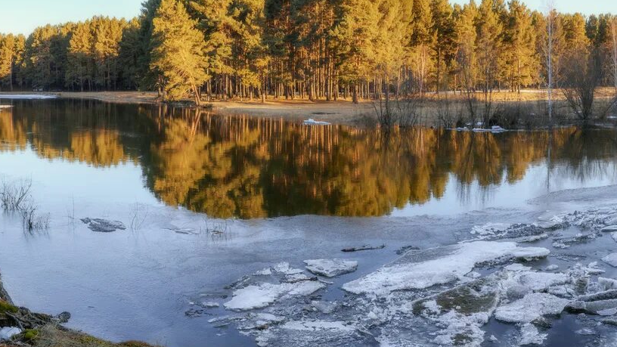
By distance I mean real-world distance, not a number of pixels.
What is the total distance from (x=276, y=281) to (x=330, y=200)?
22.7ft

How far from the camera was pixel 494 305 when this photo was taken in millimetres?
8354

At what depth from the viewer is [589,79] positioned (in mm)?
39969

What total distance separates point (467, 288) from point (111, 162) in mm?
17820

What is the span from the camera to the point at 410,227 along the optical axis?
13229 mm

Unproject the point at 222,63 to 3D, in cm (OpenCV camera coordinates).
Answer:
(-761, -987, 6645)

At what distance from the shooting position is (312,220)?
46.3 ft

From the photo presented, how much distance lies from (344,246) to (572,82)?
32.6 metres

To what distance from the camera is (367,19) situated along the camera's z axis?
59156mm

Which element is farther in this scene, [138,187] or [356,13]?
[356,13]

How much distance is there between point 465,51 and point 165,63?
107 feet

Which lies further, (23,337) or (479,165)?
(479,165)

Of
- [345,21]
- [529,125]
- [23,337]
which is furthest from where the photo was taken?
[345,21]

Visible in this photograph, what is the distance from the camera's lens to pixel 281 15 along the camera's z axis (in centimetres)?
6936

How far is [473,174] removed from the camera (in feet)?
68.3

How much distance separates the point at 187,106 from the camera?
6592 cm

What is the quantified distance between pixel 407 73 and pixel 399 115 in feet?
22.3

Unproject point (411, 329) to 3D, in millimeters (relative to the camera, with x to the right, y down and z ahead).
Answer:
(1129, 1713, 7730)

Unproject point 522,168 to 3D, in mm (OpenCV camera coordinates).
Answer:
(6666, -153, 22022)

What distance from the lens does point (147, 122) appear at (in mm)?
44931

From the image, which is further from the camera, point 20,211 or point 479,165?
point 479,165

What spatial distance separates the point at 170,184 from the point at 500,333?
1330 centimetres

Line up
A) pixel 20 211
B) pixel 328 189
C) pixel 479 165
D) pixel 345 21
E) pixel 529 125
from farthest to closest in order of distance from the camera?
1. pixel 345 21
2. pixel 529 125
3. pixel 479 165
4. pixel 328 189
5. pixel 20 211
